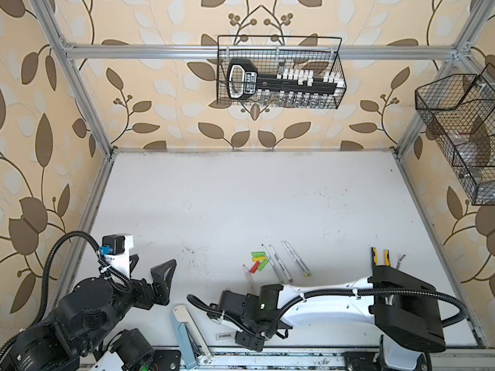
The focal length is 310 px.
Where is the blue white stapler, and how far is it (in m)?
(195, 352), 0.753 m
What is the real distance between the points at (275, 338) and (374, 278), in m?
0.433
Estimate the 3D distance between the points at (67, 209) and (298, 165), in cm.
84.3
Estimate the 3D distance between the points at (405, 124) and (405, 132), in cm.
3.2
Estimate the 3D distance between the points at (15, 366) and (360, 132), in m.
1.201
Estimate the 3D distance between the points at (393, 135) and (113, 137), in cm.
112.3
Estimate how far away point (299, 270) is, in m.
0.914
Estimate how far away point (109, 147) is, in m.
1.272
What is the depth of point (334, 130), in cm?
119.4
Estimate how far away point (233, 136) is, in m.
1.232
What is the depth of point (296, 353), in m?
0.781
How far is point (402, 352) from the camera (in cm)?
55.6
